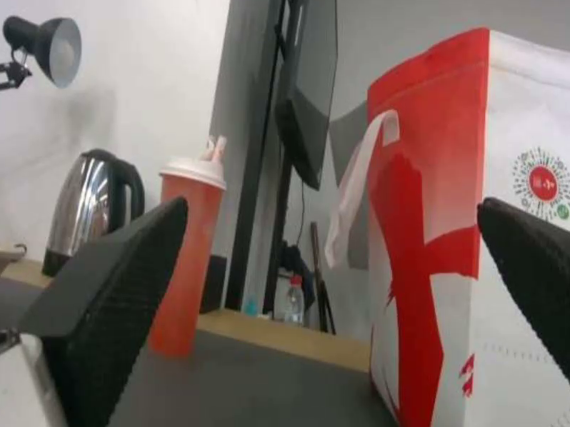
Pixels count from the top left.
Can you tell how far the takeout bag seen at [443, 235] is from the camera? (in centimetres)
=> Around 28.4 centimetres.
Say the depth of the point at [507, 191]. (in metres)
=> Somewhere near 0.268 metres.
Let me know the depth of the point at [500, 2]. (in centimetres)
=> 253.8 centimetres, roughly.
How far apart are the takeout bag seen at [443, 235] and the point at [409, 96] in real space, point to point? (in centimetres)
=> Looks like 10.9 centimetres.
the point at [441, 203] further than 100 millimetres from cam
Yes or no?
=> yes
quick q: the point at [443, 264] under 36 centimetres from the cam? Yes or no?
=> yes
